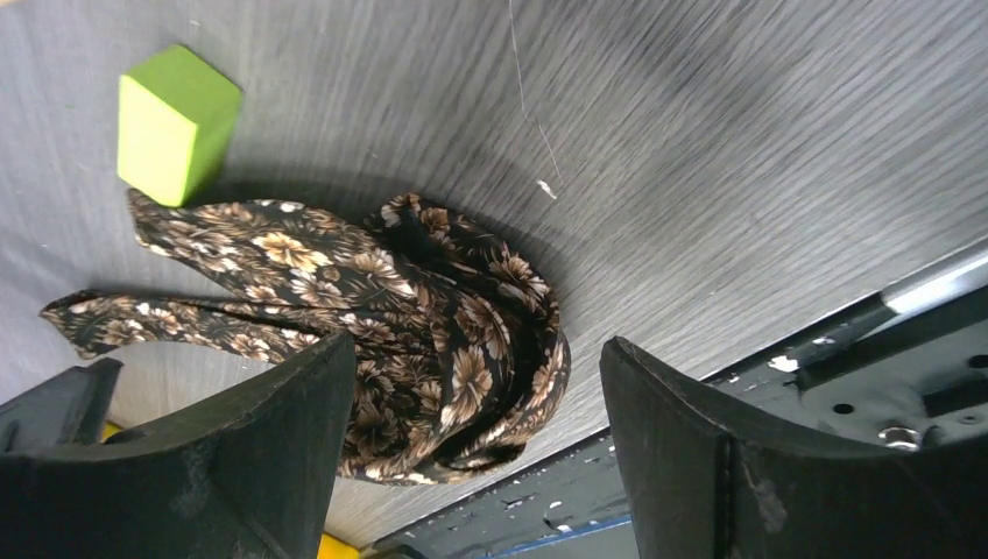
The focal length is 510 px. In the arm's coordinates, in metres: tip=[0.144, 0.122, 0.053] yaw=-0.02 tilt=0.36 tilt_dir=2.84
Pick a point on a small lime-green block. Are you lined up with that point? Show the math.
Small lime-green block: at (180, 99)
Spot straight below the gripper: (479, 342)
Error right in the picture ≈ -0.106 m
Error up in the picture ≈ 0.050 m
Picture right, in the arm's axes = (cos(yaw), sin(yaw)) = (cos(-0.02), sin(-0.02)) = (1.000, -0.020)
Picture up, in the arm's axes = (-sin(yaw), cos(yaw)) = (0.020, 1.000)
Move = error right * picture right + error up * picture up = -0.106 * (1.000, -0.020) + 0.050 * (0.020, 1.000) = (-0.105, 0.052) m
Goal = tip + move = (0.144, 0.122) + (-0.105, 0.052) = (0.039, 0.174) m
Length of the move = sqrt((-0.105)^2 + 0.052^2) = 0.117 m
Lined up (within 0.02 m)? 0.117 >= 0.02, so no
